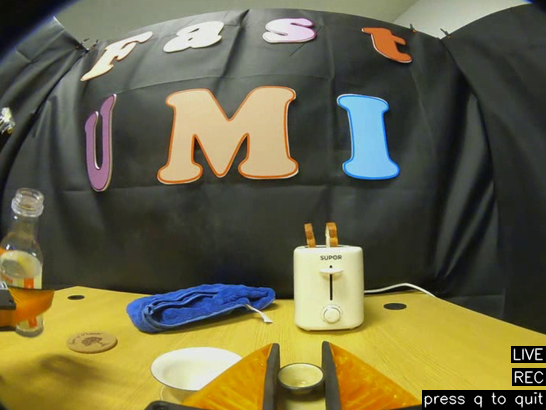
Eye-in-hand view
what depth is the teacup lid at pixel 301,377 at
About 9.8 cm
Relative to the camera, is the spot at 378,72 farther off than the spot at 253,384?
Yes
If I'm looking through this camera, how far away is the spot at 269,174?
About 66.2 cm
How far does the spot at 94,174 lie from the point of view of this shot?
About 64.4 cm
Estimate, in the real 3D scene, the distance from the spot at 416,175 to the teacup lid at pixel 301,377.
About 69.7 cm
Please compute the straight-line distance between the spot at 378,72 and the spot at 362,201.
About 54.6 cm
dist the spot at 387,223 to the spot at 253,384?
About 63.2 cm
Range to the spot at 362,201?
About 65.1 cm
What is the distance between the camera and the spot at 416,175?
About 63.4 cm
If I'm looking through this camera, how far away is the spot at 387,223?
About 62.8 cm
